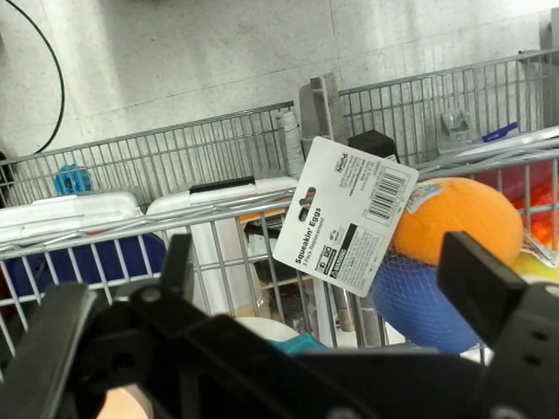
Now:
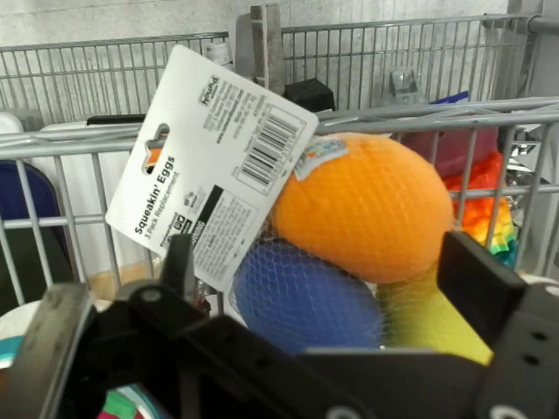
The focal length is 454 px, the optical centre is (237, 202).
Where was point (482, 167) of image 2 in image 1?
[543, 189]
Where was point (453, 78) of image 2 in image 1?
[500, 112]
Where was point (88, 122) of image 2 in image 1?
[190, 191]
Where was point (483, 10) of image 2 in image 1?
[517, 48]
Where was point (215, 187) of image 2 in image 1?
[351, 225]
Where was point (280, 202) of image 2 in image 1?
[399, 229]
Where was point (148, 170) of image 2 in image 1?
[302, 219]
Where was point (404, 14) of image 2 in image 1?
[443, 63]
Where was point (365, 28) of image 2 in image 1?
[412, 81]
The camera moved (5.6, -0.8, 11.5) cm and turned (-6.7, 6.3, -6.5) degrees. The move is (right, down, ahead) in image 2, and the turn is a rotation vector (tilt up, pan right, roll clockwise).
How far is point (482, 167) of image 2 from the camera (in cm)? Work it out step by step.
Match in image 1: (543, 189)
Lens distortion: small
With the camera's turn undone = (543, 189) rotated by (6.7, -6.3, 6.5) degrees = (479, 168)
Disparity in x = 479 - 482 = -3 px, too small to triangulate
Depth ≈ 61.6 cm
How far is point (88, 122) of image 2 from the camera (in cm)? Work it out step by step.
Match in image 1: (190, 191)
Lens distortion: small
With the camera's turn undone = (190, 191) rotated by (6.7, -6.3, 6.5) degrees = (143, 129)
Disparity in x = 143 - 88 = 55 px
Pixels from centre = 143 - 237 = -94 px
Depth = (focal length * move right - pixels from centre * move ahead) / disparity = (454 * 5.6 - (-94) * 11.5) / 55 = (2542.4 - (-1081)) / 55 = 3623.4 / 55 = 65.9 cm
